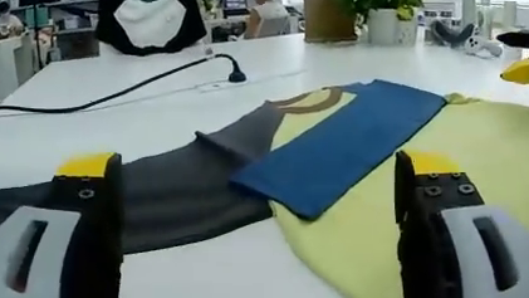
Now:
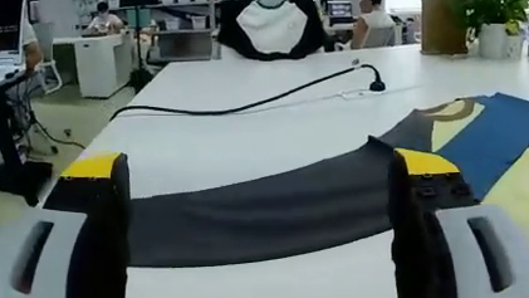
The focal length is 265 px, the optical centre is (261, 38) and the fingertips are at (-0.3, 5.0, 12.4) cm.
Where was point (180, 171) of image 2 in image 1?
[16, 167]
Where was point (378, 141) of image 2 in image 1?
[206, 138]
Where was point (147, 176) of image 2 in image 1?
out of view
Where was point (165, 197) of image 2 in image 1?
out of view
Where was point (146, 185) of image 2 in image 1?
out of view
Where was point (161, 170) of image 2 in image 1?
[2, 166]
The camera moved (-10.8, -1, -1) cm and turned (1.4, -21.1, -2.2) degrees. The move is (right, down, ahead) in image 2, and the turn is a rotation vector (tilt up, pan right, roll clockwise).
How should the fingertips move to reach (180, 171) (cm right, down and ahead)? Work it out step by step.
Same point in image 1: (16, 167)
Lens distortion: too large to triangulate
Depth ≈ 26.2 cm
Right of the camera ≈ -9.2 cm
Down from the camera ≈ 15.1 cm
Offset = (right, down, depth) - fingertips = (-9.2, 15.1, 26.2) - (-0.3, 5.0, 12.4) = (-8.9, 10.1, 13.8) cm
Would the fingertips close on that exact spot? no
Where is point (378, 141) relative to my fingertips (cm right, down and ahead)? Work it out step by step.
Same point in image 1: (206, 138)
Lens distortion: too large to triangulate
Depth ≈ 28.6 cm
Right of the camera ≈ 14.5 cm
Down from the camera ≈ 12.7 cm
Offset = (right, down, depth) - fingertips = (14.5, 12.7, 28.6) - (-0.3, 5.0, 12.4) = (14.8, 7.7, 16.2) cm
Would the fingertips close on that exact spot? no
